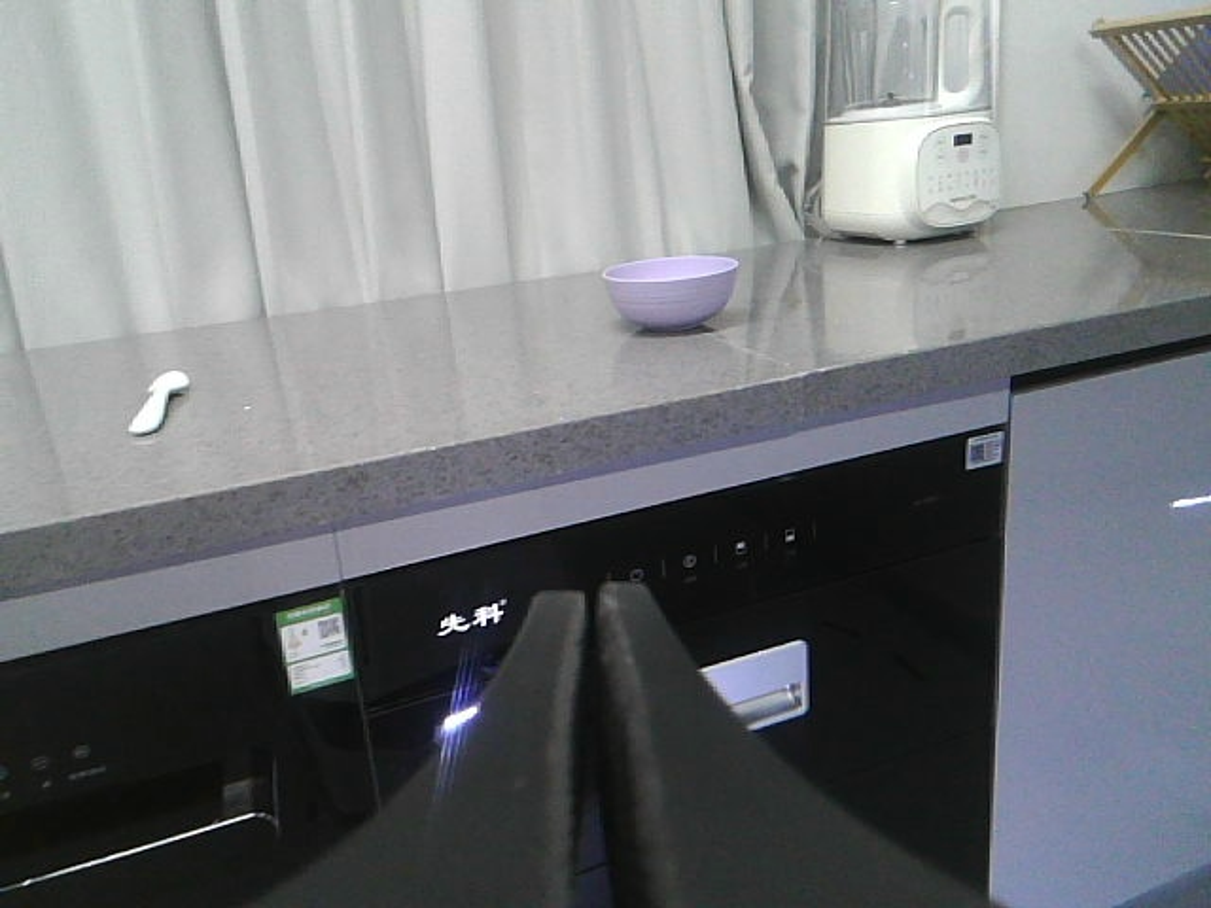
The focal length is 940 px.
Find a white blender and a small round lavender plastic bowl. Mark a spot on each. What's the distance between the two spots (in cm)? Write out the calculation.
White blender: pixel (911, 133), depth ≈ 122.0 cm
Small round lavender plastic bowl: pixel (663, 294), depth ≈ 86.7 cm
Difference across the image ≈ 43.0 cm
Depth difference = 122.0 - 86.7 = 35.3 cm
Straight-line distance = √(difference across the image² + depth difference²) = √(43.0² + 35.3²) = 55.6 cm
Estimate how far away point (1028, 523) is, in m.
0.876
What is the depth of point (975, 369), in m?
0.792
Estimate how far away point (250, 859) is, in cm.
68.5
